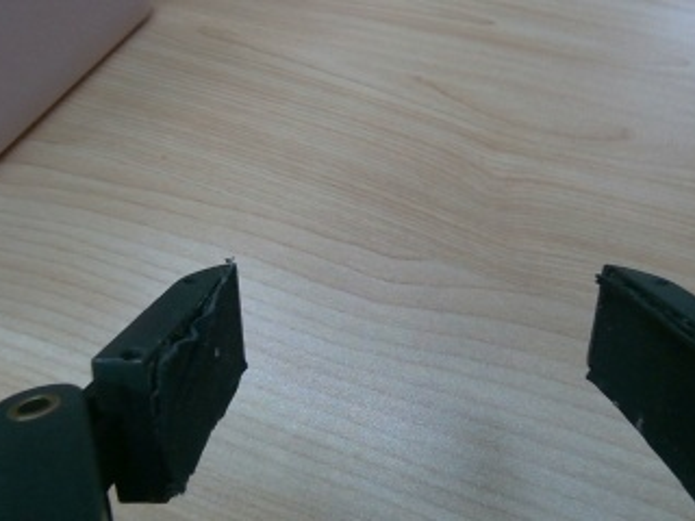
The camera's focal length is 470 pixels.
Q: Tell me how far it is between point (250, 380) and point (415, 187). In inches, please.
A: I'd say 3.7 in.
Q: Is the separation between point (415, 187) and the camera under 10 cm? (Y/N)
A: N.
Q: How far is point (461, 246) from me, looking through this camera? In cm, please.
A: Looks like 17.1 cm.
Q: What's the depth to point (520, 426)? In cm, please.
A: Roughly 13.7 cm from the viewpoint.
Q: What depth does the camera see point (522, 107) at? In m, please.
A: Around 0.208 m.
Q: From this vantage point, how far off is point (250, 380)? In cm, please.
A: Roughly 14.8 cm.
